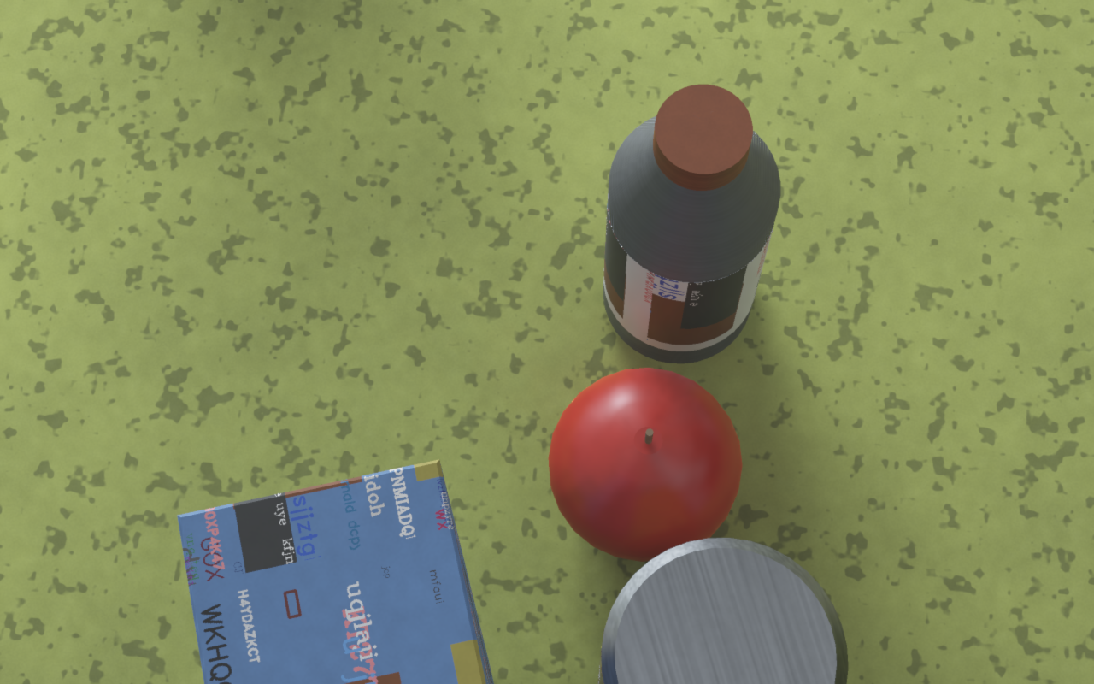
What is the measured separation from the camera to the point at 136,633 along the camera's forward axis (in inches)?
27.12

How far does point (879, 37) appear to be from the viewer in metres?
0.760

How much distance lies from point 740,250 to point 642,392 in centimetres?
6.4

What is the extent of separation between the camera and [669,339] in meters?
0.692

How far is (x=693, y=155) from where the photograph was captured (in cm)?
58.5

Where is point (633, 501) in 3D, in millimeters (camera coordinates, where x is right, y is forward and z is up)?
(29, 644, -53)

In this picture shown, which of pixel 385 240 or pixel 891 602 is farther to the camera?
pixel 385 240

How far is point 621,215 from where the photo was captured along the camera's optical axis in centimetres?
62.4

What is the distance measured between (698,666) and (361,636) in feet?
0.657

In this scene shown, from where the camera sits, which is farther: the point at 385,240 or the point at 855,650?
the point at 385,240

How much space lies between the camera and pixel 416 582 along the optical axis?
398 mm

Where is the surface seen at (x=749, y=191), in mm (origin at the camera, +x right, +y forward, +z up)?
(64, 610, 48)

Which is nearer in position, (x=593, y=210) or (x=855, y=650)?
(x=855, y=650)

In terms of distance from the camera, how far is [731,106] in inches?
23.25

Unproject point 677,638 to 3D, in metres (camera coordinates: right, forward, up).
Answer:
(0.039, 0.576, -0.088)

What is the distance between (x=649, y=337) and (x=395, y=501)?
11.95 inches

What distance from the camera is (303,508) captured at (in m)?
0.403

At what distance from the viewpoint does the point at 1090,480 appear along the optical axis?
70.3 cm

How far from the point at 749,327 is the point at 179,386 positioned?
0.701 feet

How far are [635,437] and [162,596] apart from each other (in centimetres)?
18.4

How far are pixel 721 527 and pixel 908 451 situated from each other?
0.246 feet
